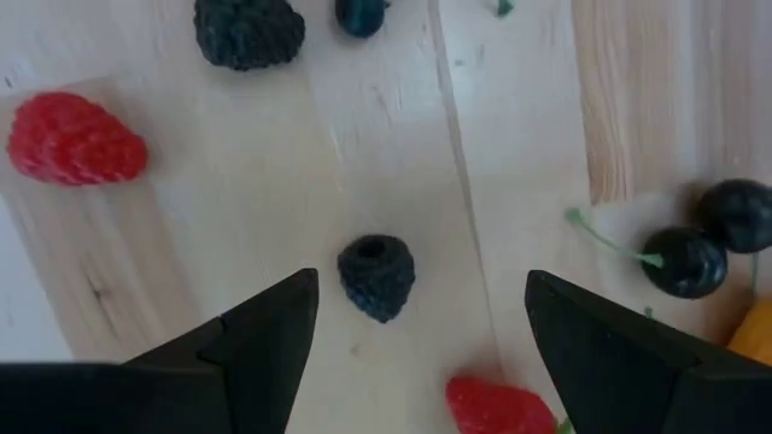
Operator: Starting from the middle of the photo, should the arm slide right or left to touch the raspberry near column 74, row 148?
Robot: left
Operator: Which of the blackberry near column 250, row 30 or the glossy dark berry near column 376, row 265 would come nearer the other if slid rightward in the camera's view?
Robot: the blackberry
Operator: Where should a text box go to avoid covering the blackberry, right or left?
Robot: right
Operator: Split the photo with one vertical cut so the glossy dark berry and the raspberry land in different parts: is the glossy dark berry in the left or right part?
Robot: right
Operator: Scanning this photo from bottom to top, which of the raspberry or the blackberry do you reach last?
Robot: the blackberry
